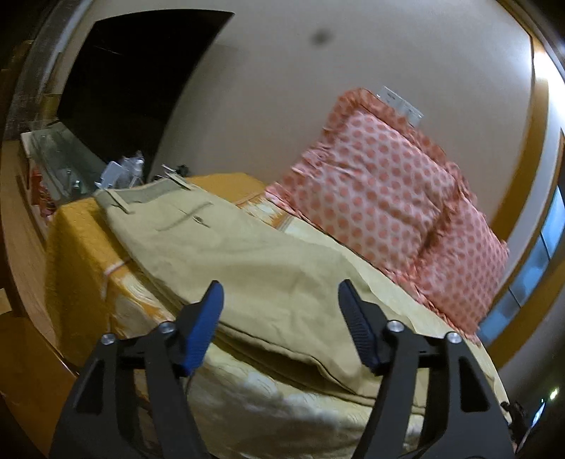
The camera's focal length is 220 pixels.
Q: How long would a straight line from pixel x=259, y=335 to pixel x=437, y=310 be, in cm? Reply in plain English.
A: Going straight from pixel x=259, y=335 to pixel x=437, y=310 covers 66.4 cm.
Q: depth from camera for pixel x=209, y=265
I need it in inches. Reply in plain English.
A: Pixel x=209, y=265 sits 7.5 in from the camera.
